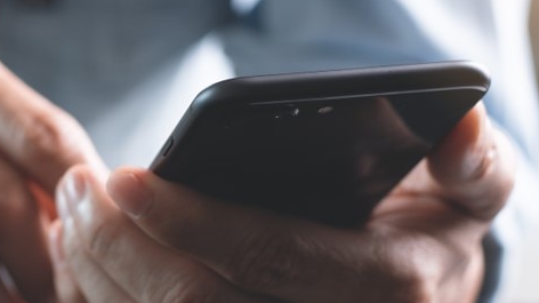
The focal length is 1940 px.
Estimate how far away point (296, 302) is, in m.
0.479
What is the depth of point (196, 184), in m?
0.456
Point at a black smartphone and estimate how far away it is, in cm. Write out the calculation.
Position in the image: (318, 137)
Opposite edges: (151, 167), (487, 90)
Size in pixels = √((487 − 151)² + (167 − 90)²) = 345 px
Real size ≈ 7.8 cm
Distance = focal length × real size ÷ size in pixels = 1940 × 7.8 ÷ 345 = 43.9 cm
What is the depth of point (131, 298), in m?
0.486
